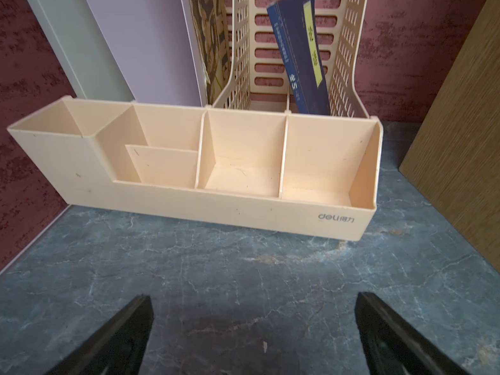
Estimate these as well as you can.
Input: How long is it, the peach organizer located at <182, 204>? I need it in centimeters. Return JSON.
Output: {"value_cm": 32.3}
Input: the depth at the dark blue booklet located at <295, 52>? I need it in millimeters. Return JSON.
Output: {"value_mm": 227}
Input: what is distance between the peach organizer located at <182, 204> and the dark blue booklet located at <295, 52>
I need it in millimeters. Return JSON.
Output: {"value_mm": 189}
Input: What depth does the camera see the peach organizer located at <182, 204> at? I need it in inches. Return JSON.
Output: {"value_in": 8.4}
